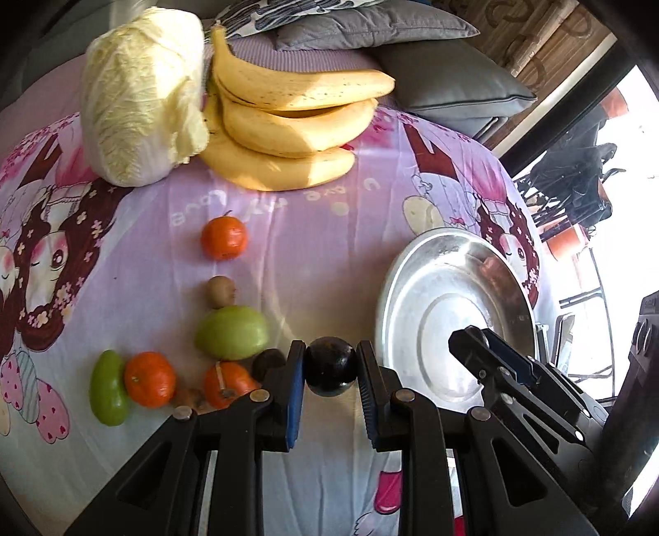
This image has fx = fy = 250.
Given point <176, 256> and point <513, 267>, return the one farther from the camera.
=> point <513, 267>
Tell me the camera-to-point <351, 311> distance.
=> about 21.0 centimetres
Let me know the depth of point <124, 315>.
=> about 15.3 centimetres
